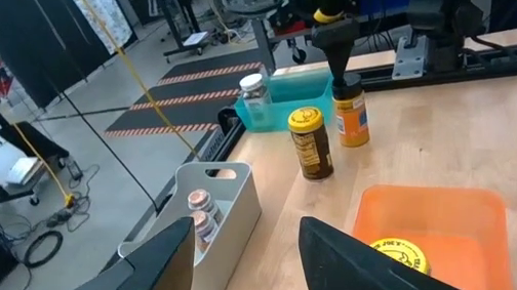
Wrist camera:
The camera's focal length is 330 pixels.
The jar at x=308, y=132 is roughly 4.7 cm across.
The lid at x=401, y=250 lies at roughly 26.5 cm from the camera.
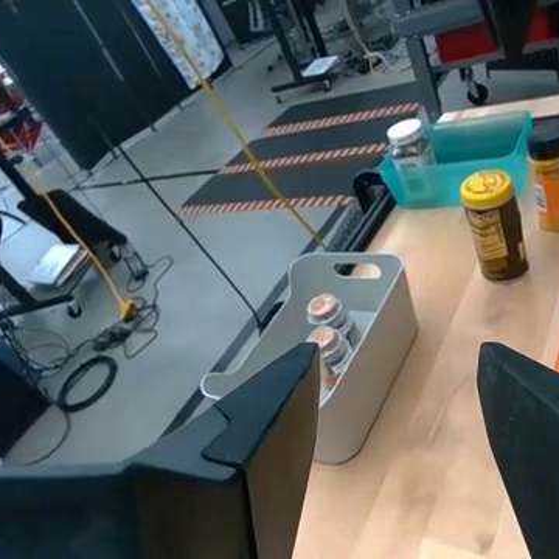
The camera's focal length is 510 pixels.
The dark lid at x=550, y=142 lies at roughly 49.4 cm from the camera.
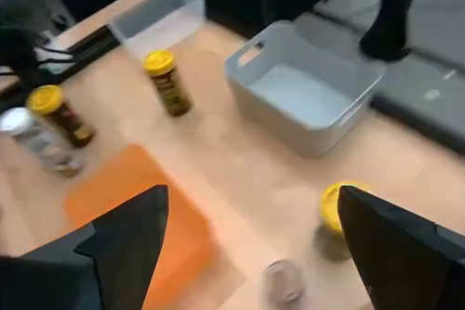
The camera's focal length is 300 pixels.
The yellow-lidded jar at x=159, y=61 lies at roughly 43.8 cm from the camera.
